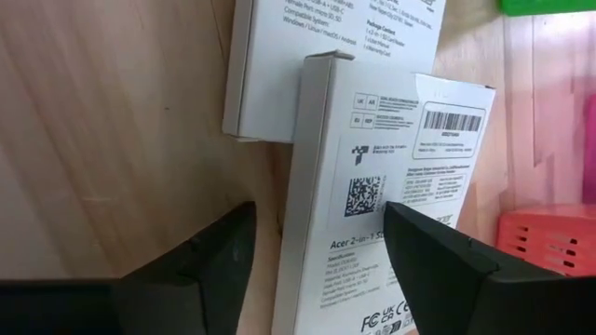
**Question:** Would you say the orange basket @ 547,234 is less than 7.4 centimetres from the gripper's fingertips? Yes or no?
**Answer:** no

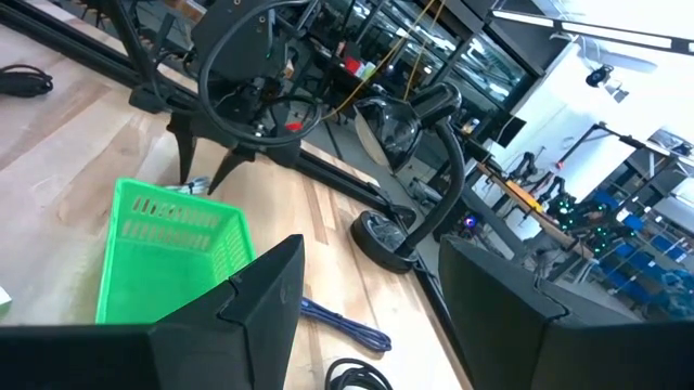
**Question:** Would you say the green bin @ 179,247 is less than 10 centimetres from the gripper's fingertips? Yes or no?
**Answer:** no

